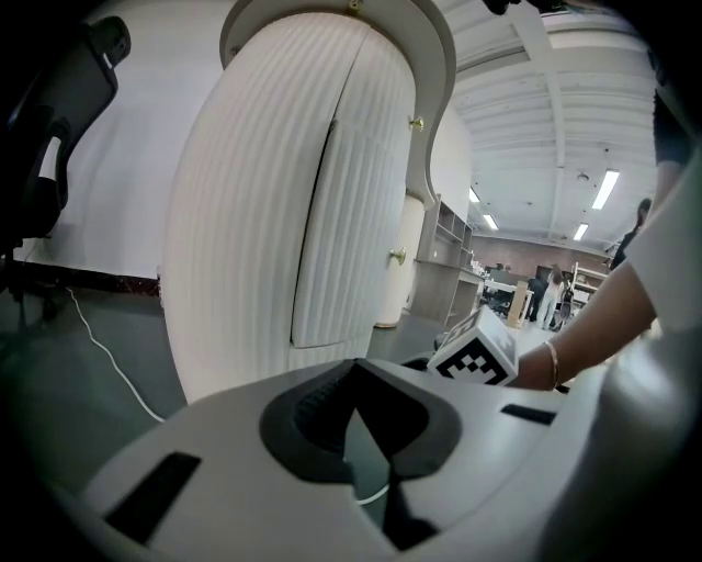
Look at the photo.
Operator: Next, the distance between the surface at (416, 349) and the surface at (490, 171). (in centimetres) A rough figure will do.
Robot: 387 centimetres
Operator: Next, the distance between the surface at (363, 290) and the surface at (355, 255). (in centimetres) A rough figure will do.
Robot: 4 centimetres
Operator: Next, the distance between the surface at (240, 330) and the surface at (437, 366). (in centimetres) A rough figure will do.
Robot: 19 centimetres
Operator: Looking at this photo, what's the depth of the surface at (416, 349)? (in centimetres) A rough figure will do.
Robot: 67 centimetres
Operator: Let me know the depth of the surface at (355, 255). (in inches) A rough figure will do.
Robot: 6 inches
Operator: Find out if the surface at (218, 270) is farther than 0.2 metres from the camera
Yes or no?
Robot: no
